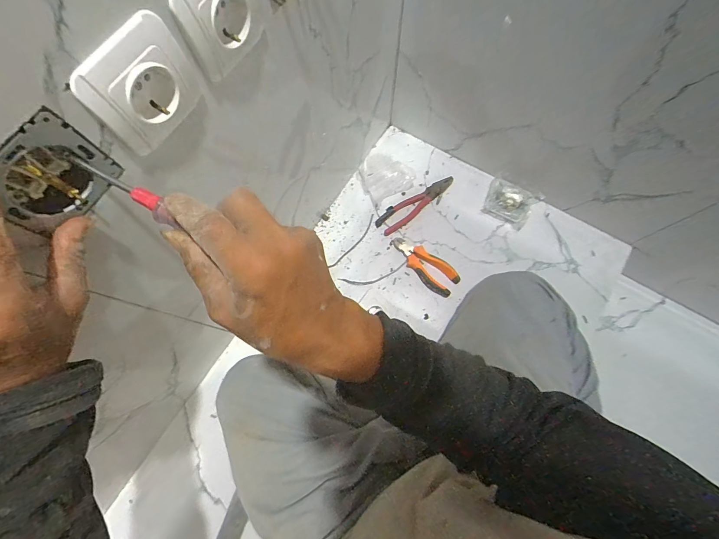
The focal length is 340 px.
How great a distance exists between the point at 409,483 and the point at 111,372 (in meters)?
0.527

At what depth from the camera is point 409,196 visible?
0.757m

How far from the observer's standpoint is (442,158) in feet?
2.594

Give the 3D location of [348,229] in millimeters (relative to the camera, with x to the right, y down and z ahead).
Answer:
(-24, -88, 746)

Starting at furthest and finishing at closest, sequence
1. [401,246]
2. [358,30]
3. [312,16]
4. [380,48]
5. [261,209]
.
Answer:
[401,246] > [380,48] > [358,30] > [312,16] > [261,209]

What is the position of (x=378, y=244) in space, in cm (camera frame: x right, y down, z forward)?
(4.1, -5.4, 73.3)

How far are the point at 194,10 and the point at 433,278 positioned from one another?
561 mm

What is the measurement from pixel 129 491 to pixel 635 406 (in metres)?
1.030

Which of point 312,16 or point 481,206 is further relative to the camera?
point 481,206

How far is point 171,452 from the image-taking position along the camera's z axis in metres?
0.623

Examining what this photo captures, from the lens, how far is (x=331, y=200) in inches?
29.96

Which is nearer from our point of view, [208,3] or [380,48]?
[208,3]

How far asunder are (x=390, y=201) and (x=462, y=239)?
176mm

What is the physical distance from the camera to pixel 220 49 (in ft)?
0.941

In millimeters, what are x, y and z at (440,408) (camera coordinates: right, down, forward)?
(72, 124, 304)

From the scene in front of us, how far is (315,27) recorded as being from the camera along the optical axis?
0.392 metres

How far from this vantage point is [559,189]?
74.1 cm

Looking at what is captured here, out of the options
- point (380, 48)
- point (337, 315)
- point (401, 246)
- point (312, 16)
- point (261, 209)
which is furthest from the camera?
point (401, 246)

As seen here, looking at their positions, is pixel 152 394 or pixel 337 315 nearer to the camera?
pixel 337 315

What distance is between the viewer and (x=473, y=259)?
0.720m

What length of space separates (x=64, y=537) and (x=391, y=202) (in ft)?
2.188

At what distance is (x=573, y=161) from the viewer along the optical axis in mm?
660

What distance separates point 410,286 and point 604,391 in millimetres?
523
